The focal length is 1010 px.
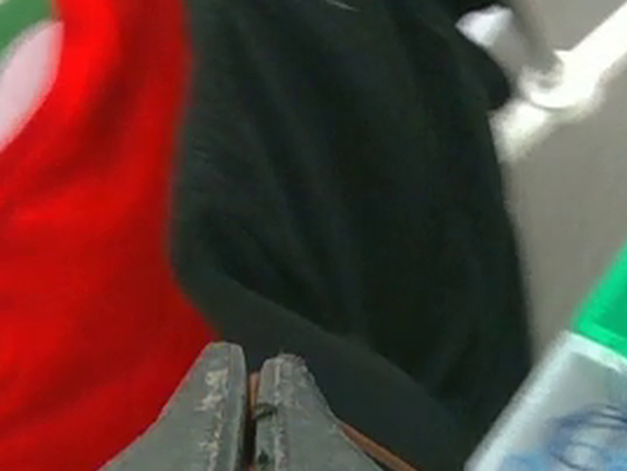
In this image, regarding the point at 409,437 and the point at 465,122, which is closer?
the point at 409,437

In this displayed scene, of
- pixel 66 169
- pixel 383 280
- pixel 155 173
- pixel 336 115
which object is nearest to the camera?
pixel 66 169

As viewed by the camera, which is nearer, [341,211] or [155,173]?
[155,173]

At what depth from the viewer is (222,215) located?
0.412 metres

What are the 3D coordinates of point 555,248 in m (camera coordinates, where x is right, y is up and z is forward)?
(0.188, -0.010, 0.797)

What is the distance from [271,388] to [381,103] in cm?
51.6

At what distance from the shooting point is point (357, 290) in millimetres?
605

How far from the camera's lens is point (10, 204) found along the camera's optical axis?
46.9 cm

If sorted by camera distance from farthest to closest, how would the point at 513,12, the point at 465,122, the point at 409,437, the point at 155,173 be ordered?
the point at 513,12 > the point at 465,122 > the point at 155,173 > the point at 409,437

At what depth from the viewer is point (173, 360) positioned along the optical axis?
56.4cm

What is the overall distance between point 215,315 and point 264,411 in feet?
0.987

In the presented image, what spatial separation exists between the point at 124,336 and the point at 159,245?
0.053 metres

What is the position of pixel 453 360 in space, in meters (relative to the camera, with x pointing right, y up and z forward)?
(0.099, -0.089, 0.727)

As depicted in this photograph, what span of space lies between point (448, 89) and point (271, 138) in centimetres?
26.0

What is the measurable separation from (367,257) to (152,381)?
6.54 inches

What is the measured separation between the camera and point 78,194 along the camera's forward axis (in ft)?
1.653

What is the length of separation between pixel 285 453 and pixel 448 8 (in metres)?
0.699

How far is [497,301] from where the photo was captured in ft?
2.398

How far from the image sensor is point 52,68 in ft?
1.635

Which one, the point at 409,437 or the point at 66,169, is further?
the point at 66,169

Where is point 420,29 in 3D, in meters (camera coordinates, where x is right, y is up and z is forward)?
(0.073, 0.142, 0.700)

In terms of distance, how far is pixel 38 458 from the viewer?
0.505 meters

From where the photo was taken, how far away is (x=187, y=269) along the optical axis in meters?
0.400
